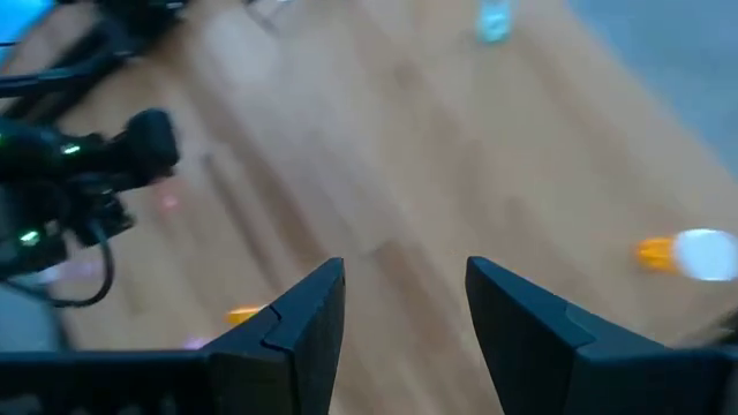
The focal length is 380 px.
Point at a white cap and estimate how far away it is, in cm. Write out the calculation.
Position in the image: (706, 247)
Endpoints: (705, 229), (705, 280)
Size in pixels = 280 - 229 = 51 px
Real size: about 2.9 cm
Distance from the camera = focal length * real size / size in pixels = 380 * 2.9 / 51 = 21.6 cm
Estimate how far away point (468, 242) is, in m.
0.28
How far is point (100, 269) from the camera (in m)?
0.55
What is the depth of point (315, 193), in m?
0.48
